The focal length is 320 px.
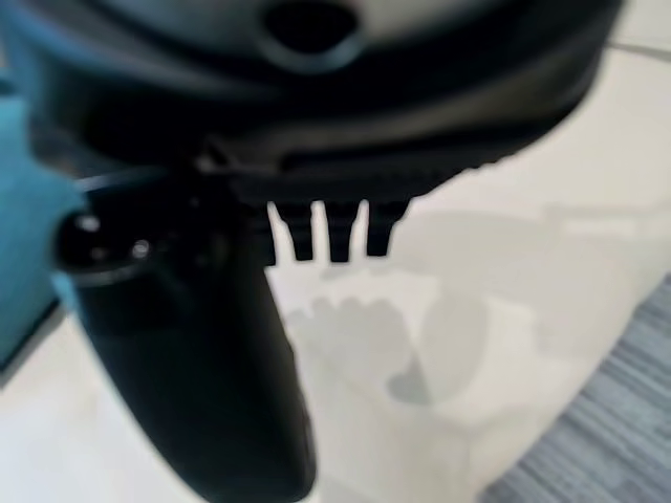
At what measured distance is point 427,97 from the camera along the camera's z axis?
0.050 metres

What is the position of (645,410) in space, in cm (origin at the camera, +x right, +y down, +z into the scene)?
(46.7, 22.4, 46.9)

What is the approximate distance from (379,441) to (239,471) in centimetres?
17.4

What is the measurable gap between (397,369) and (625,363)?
49.3 cm

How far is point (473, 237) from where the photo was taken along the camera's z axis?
0.265 meters

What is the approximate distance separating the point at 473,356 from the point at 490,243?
0.303ft

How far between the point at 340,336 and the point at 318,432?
7.5 cm

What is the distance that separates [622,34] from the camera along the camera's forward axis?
11.44 inches

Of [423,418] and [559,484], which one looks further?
[559,484]

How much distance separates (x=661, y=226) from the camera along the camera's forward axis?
233 millimetres

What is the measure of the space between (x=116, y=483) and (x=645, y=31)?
645 mm

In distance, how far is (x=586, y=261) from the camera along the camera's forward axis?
238mm

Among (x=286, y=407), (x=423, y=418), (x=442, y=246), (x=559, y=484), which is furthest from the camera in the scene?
(x=559, y=484)

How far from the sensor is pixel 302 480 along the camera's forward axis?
0.330 feet

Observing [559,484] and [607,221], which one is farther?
[559,484]

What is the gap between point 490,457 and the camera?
0.231 m

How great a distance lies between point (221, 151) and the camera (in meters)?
0.055

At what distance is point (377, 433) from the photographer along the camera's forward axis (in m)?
0.232

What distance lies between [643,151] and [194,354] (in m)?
0.352

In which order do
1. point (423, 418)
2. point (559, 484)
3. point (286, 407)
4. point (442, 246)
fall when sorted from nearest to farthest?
point (286, 407)
point (423, 418)
point (442, 246)
point (559, 484)

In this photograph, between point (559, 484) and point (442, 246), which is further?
point (559, 484)

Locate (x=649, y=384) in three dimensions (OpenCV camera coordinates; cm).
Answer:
(48.3, 18.8, 47.9)

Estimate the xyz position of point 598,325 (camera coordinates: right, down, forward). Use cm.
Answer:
(20.1, 4.9, 24.2)
